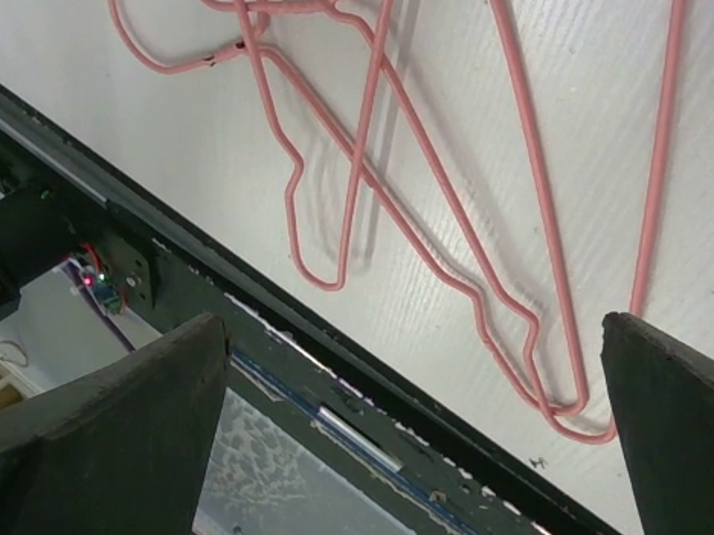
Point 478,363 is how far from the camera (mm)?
~334 mm
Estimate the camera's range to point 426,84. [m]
~0.253 m
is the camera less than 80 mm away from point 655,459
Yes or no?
no
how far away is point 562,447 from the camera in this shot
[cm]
~33.2 cm
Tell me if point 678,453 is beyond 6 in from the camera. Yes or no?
no
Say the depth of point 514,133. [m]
~0.242 m
